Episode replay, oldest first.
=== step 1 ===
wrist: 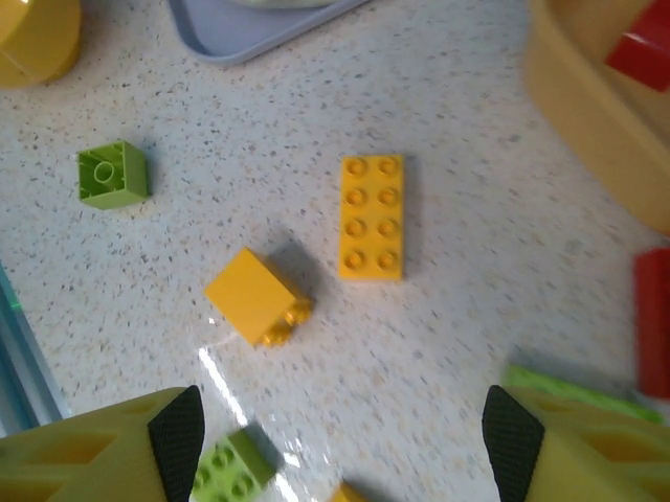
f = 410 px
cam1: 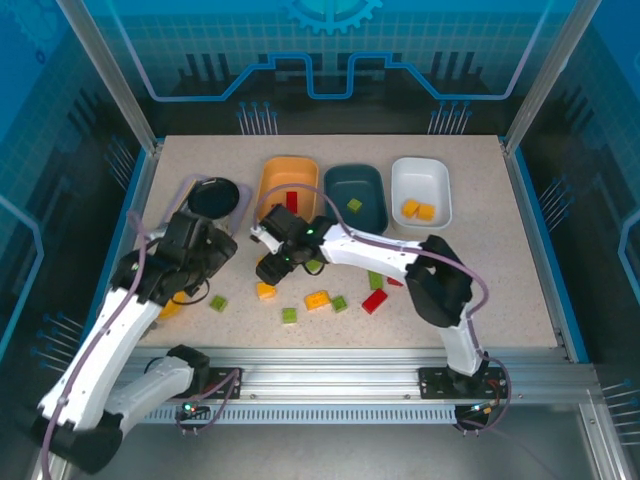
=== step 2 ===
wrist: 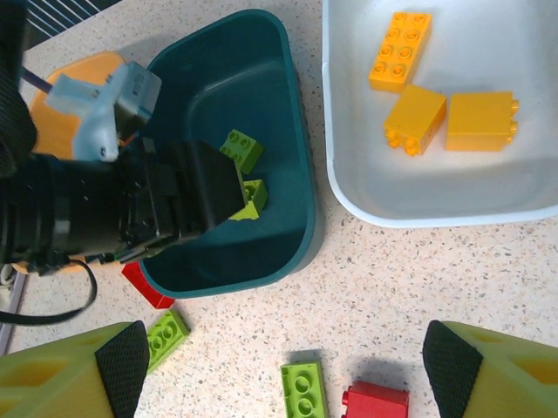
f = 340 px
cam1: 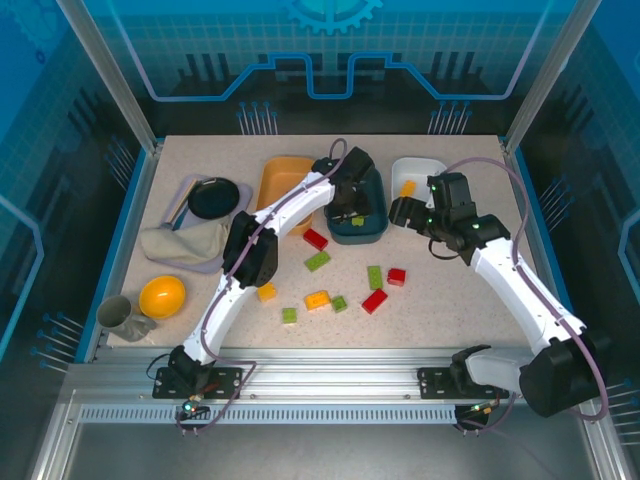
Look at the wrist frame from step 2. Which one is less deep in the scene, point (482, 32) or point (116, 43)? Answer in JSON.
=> {"value": "point (482, 32)"}
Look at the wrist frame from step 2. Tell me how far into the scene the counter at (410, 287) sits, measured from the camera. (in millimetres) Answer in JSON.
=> {"value_mm": 262}
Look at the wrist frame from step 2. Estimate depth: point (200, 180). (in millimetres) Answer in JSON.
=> {"value_mm": 207}
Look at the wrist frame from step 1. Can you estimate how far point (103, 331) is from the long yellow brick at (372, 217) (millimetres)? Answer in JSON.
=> {"value_mm": 176}
